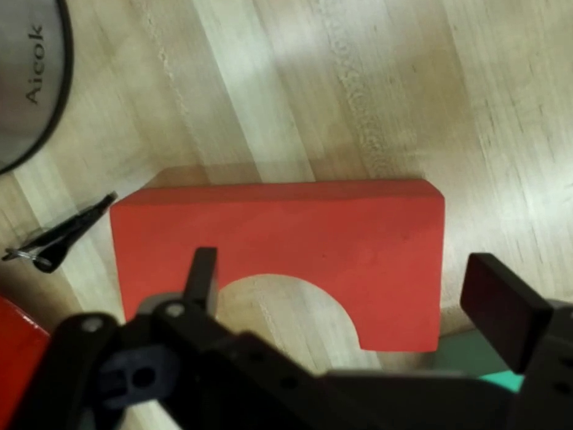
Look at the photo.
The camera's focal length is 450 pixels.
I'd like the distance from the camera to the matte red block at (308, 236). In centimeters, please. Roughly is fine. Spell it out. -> Twenty centimetres
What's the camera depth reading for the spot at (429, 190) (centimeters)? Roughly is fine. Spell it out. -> Twenty-one centimetres
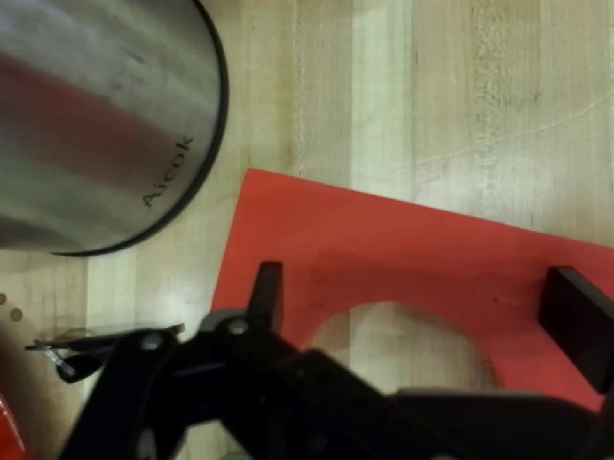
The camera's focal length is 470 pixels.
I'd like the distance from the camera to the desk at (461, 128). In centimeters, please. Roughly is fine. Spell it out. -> Twenty centimetres
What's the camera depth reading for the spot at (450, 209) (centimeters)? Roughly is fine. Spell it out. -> Twenty centimetres
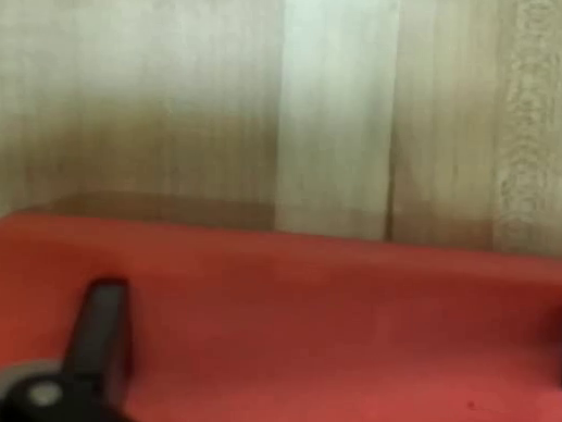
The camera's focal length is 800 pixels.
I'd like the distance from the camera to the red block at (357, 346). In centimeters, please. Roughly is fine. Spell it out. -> Sixteen centimetres
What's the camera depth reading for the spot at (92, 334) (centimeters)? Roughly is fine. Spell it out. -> Thirteen centimetres
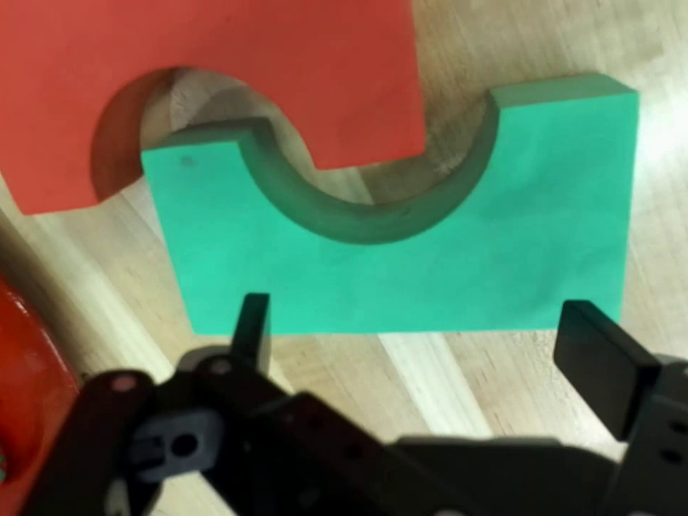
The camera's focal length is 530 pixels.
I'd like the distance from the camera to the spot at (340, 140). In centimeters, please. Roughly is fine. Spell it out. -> Sixteen centimetres
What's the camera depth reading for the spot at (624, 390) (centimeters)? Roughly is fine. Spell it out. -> Thirteen centimetres
